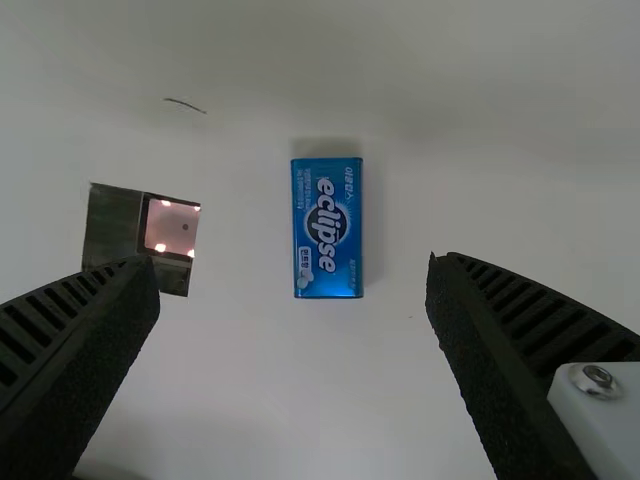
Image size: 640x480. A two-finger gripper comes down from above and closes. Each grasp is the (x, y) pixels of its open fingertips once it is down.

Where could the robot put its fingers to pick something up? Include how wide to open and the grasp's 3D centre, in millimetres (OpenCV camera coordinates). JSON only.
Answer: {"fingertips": [[278, 227], [380, 226]], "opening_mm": 59, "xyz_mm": [5, -7, 229]}

